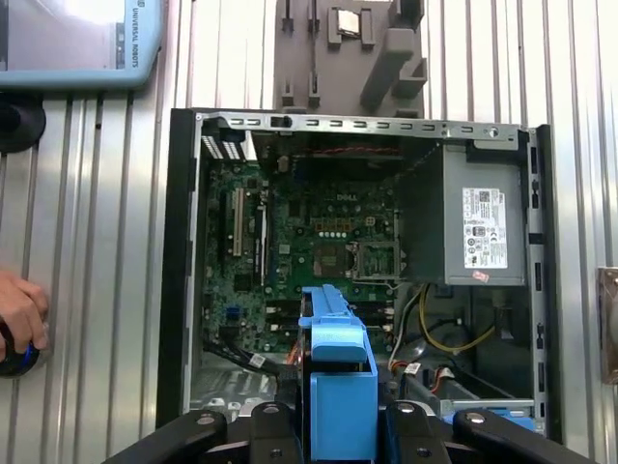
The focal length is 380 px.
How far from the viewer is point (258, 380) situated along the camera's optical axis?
0.422m

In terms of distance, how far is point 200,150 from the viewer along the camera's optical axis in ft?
1.162

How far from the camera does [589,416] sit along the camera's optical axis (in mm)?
519

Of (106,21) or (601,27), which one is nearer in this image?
(106,21)

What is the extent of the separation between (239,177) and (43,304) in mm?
294

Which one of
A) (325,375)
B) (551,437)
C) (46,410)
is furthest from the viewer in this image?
(46,410)

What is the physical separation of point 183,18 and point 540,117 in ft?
1.744

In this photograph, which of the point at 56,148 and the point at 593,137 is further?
the point at 593,137

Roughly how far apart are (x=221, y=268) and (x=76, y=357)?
8.64 inches

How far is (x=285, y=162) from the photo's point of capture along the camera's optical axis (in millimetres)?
479

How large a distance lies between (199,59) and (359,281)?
0.377 metres

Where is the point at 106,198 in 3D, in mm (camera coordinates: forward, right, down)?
(506, -266, -50)

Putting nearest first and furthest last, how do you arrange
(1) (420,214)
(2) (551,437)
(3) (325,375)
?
(3) (325,375) < (2) (551,437) < (1) (420,214)

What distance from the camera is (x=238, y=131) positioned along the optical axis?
35.5cm

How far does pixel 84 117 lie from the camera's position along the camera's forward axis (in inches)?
20.37

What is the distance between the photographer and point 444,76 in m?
0.551

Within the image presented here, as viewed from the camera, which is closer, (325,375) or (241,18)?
(325,375)

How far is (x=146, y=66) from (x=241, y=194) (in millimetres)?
209

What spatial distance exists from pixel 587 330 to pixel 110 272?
0.654 metres

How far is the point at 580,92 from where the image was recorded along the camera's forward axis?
0.561 m

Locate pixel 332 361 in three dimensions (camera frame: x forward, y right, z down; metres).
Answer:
(0.123, 0.008, 0.040)

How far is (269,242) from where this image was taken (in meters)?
0.474

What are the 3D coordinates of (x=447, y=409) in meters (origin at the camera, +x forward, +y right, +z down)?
(0.345, 0.128, 0.157)
